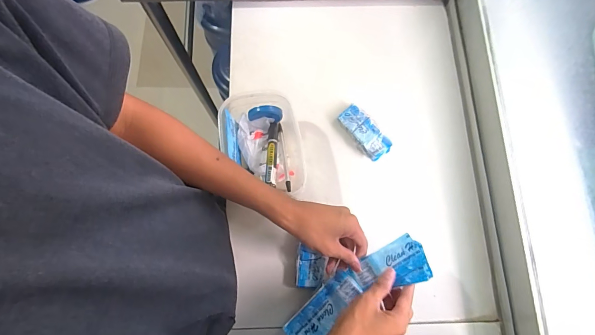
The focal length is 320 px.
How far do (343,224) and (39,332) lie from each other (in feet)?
1.039

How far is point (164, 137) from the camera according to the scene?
14.87 inches

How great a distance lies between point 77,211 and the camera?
0.717 ft

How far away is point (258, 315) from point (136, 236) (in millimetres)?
272

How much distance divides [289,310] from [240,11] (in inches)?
21.20

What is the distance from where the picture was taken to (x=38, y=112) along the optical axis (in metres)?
0.204

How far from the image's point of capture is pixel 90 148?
0.776 ft

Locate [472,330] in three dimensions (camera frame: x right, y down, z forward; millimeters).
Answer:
(261, 244, 481)

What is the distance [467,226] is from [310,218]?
0.277 metres

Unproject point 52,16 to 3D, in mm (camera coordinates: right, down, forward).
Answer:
(-199, -123, 262)

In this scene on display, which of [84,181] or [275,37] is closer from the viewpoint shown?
[84,181]

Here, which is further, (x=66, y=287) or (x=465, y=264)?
(x=465, y=264)

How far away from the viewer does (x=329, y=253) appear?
423mm

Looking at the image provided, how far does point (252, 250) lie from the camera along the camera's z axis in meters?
0.508

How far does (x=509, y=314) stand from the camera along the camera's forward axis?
483mm

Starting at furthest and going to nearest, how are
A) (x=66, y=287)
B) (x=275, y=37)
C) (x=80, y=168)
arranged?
(x=275, y=37) > (x=80, y=168) > (x=66, y=287)

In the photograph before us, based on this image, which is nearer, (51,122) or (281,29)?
(51,122)

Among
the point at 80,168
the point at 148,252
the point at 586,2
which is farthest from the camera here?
the point at 586,2

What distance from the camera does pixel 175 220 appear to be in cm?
33.9

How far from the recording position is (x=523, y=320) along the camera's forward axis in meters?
0.490

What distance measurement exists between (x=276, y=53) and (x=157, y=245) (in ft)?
1.373

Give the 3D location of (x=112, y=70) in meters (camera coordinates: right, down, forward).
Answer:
(-0.186, -0.098, 0.325)

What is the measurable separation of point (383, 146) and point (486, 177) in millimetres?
170
